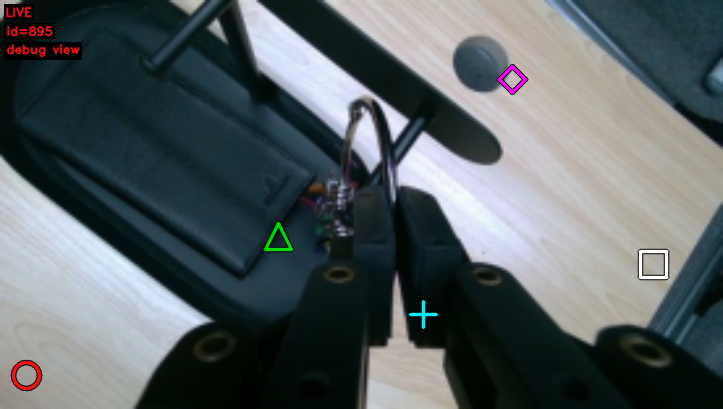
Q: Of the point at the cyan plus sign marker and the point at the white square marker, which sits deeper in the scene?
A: the point at the white square marker
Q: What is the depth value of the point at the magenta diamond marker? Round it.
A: roughly 32 cm
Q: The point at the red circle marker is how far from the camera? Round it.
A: roughly 26 cm
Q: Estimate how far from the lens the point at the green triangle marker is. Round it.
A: roughly 28 cm
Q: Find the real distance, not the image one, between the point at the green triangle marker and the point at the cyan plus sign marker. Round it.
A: roughly 21 cm
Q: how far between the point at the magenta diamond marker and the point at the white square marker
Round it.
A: roughly 21 cm
